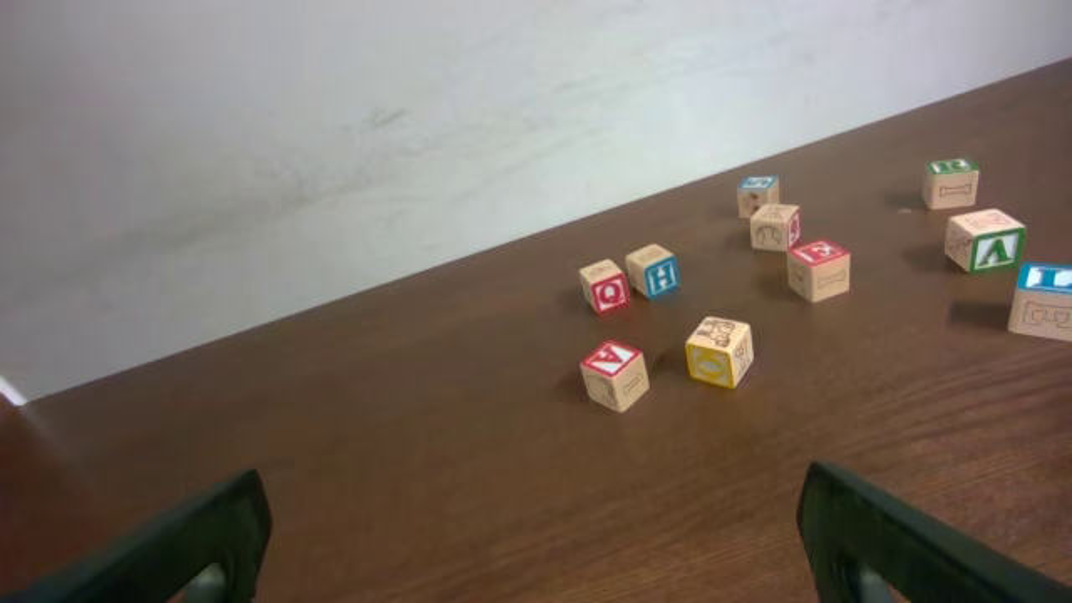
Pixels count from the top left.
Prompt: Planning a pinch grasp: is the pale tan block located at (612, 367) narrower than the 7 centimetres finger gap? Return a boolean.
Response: true

